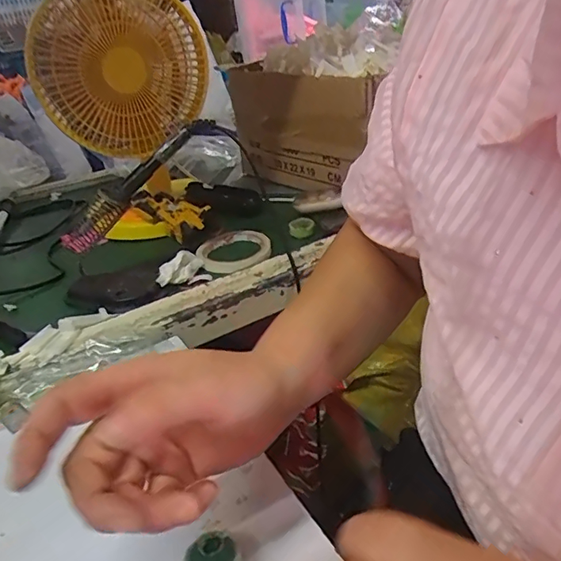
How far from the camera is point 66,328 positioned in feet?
1.596

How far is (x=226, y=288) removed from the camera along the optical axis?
54.1cm

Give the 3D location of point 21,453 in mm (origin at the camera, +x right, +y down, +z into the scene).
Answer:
(-111, 74, 210)

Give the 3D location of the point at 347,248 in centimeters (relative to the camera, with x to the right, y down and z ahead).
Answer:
(5.5, -2.6, 40.3)

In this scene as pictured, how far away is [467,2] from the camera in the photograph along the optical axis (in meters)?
0.216

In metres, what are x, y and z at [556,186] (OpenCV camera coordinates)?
(0.107, -0.036, 0.189)

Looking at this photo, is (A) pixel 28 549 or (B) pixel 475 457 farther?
(A) pixel 28 549

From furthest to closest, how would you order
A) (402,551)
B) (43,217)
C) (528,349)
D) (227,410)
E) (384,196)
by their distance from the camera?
(43,217), (384,196), (227,410), (528,349), (402,551)

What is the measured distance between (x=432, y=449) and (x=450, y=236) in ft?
0.726

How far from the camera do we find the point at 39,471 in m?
0.211

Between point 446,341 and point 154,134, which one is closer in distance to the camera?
point 446,341

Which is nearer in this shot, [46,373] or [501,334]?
[501,334]

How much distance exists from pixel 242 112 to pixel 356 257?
0.523 metres

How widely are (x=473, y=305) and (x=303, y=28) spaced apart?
6.254 feet

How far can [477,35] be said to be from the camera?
210 millimetres

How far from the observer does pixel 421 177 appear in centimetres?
23.6

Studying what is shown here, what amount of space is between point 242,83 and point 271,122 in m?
0.087

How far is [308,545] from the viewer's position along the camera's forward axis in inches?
11.73

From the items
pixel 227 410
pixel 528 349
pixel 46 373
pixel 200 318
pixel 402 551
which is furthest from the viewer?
pixel 200 318

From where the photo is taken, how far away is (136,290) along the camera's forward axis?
54.5cm

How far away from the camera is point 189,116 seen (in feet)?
2.144

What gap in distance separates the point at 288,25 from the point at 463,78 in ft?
6.074

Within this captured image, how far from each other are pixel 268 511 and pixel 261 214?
18.59 inches
